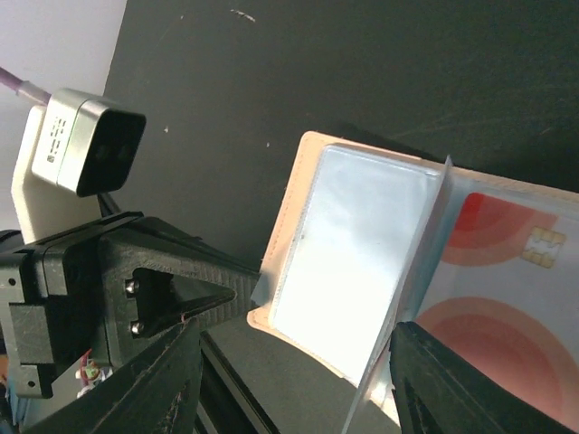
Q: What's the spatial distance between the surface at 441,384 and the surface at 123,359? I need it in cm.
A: They're about 15.7 cm apart.
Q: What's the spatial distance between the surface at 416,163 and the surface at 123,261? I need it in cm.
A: They're about 13.6 cm apart.
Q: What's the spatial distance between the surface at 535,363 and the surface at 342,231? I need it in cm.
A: They're about 7.9 cm apart.
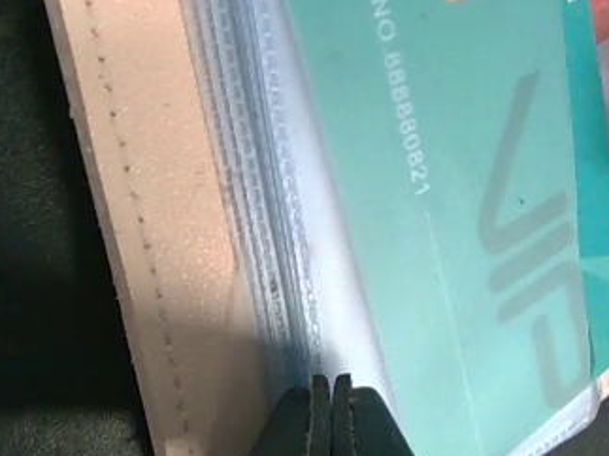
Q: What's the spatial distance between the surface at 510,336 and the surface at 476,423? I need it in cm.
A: They're about 1.4 cm apart.
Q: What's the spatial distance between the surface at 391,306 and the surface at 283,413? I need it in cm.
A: They're about 2.4 cm apart.
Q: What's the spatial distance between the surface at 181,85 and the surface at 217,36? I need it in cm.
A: They're about 0.7 cm apart.
